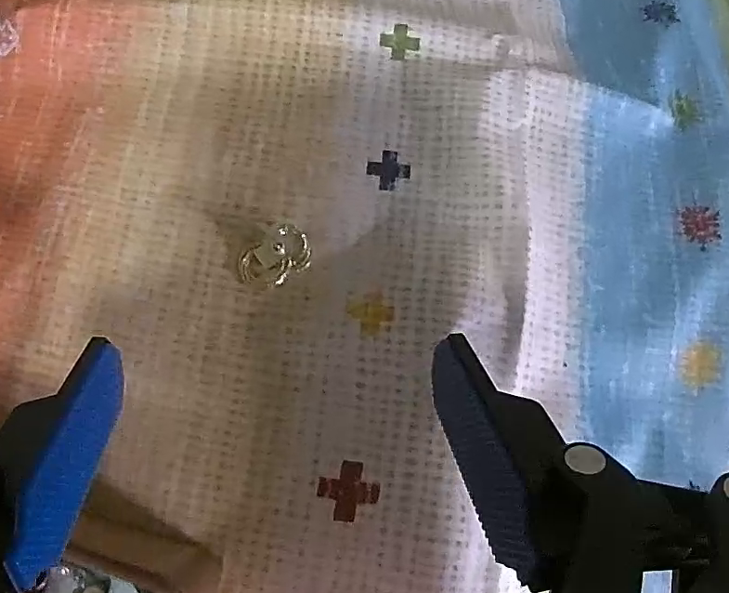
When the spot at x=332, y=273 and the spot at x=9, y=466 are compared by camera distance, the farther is the spot at x=332, y=273.
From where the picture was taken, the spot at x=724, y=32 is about 260 millimetres away.
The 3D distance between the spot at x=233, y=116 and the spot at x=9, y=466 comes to 166 millimetres.
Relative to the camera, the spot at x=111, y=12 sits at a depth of 203 millimetres.
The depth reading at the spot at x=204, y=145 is 204 millimetres.
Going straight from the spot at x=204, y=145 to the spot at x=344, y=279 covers 74 millimetres.
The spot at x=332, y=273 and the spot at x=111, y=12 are 147 millimetres apart.
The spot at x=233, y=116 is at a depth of 209 millimetres.
